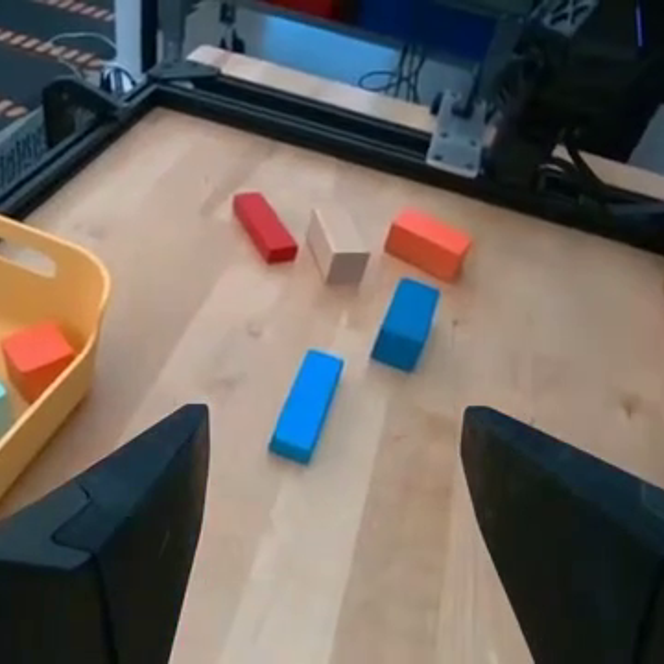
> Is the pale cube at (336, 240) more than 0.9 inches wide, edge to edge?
Yep.
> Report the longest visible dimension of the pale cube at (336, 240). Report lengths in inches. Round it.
Around 3 inches.
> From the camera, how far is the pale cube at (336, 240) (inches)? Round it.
Around 18 inches.
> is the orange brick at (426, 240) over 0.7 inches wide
Yep.
